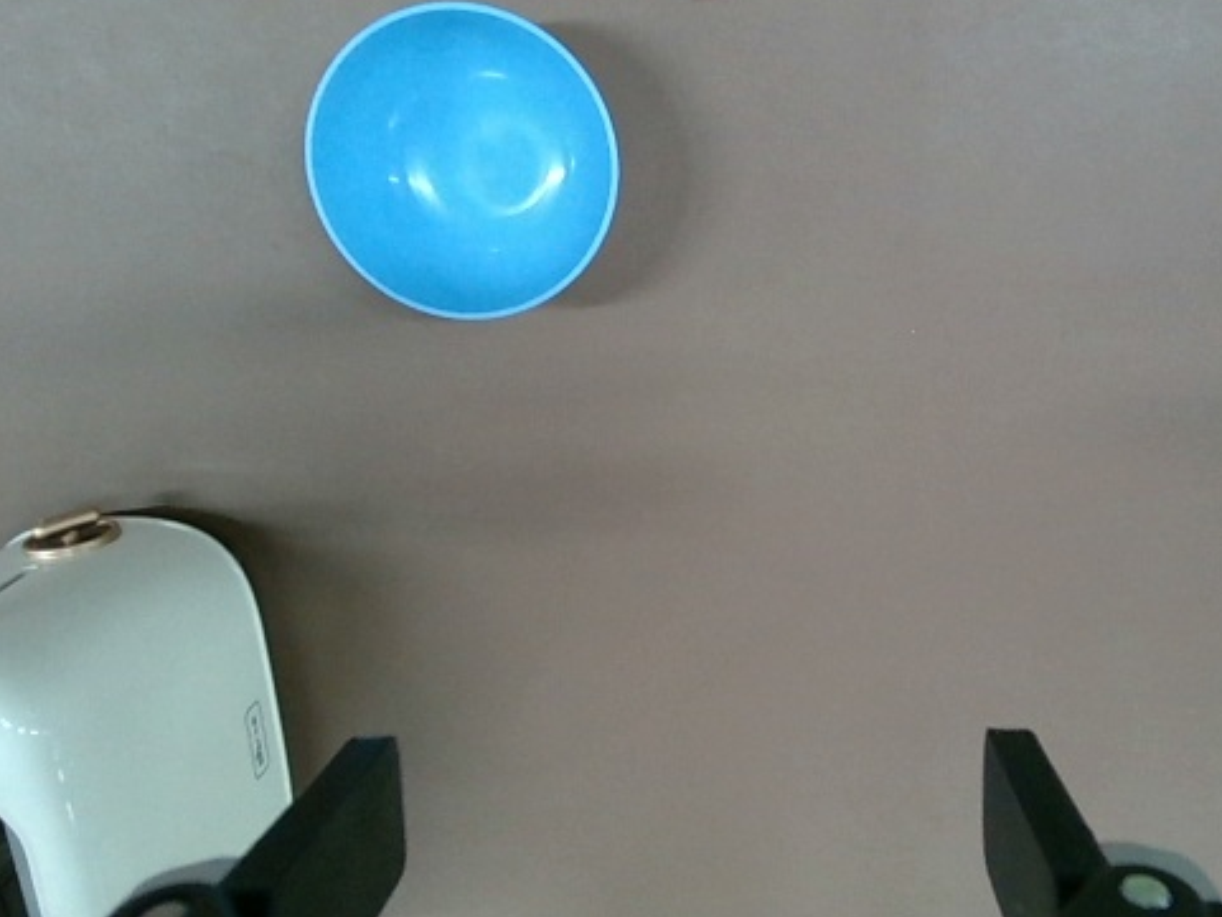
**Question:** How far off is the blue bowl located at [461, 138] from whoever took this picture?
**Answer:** 470 millimeters

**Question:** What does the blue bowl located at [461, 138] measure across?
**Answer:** 136 millimeters

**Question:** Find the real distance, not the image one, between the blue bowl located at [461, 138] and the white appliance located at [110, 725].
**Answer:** 298 millimeters

